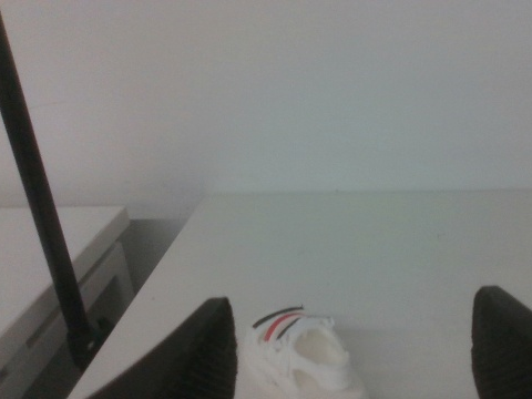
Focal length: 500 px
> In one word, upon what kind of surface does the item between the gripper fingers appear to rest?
Table
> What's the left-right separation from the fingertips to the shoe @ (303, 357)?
left: 0.028 m
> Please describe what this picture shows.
A white shoe with dark and red stripes rests on a pale, flat surface between two dark gripper fingers, with a black pole and a white object to the left and a plain wall behind.
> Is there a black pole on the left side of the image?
Yes, there is.
